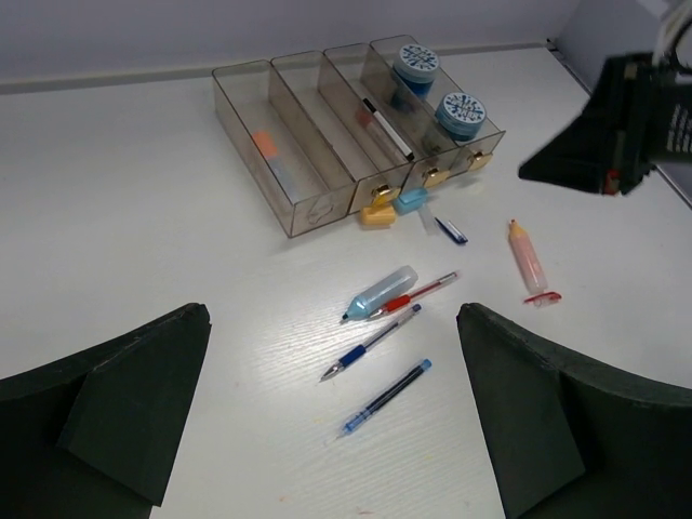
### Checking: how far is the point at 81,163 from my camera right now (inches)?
roughly 18.6 in

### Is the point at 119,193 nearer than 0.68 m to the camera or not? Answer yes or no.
yes

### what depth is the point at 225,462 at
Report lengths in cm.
roughly 35.7 cm

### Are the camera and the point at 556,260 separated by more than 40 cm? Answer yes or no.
yes

